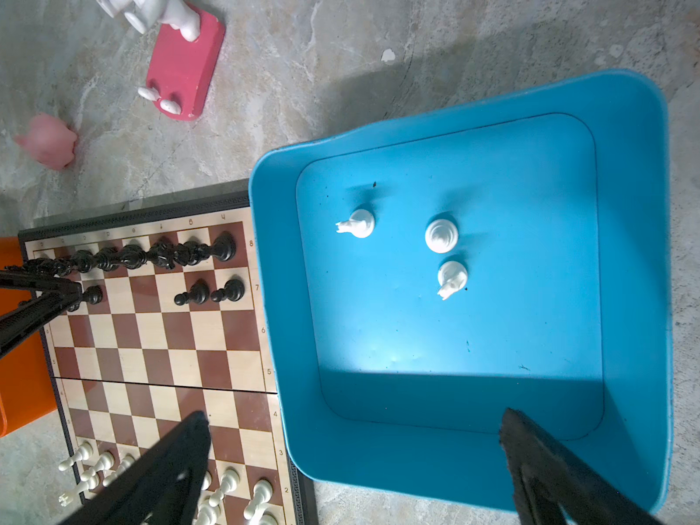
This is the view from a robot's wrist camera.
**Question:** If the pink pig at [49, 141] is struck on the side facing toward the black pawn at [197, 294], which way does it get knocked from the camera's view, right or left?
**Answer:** left

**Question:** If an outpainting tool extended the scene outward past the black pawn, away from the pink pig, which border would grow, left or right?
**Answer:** right

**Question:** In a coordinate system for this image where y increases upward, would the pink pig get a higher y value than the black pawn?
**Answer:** yes

